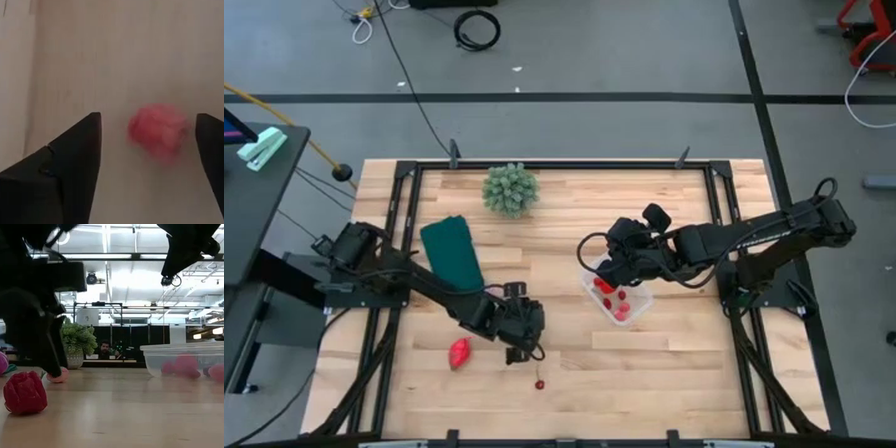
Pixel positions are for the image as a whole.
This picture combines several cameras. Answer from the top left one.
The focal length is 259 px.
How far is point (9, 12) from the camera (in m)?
0.151
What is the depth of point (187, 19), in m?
0.130
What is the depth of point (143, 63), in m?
0.132
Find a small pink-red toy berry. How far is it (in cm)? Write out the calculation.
Pixel: (157, 132)
Opposite edges: (136, 112), (181, 145)
Span in pixels = √((181 − 136)² + (145 − 112)²) = 56 px
Real span ≈ 2.7 cm
Depth = focal length × real span / span in pixels = 259 × 2.7 / 56 = 12.5 cm
